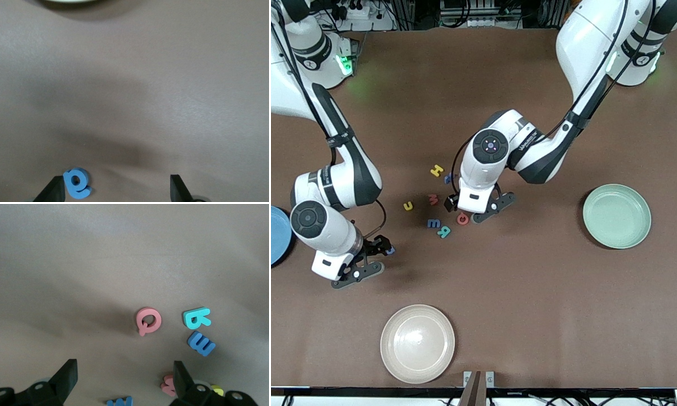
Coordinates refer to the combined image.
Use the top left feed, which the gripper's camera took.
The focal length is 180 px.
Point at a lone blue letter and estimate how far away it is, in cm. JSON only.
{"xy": [77, 182], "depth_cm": 20.0}
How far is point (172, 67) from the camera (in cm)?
18.7
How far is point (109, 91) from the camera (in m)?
0.191
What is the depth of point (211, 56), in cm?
18.6
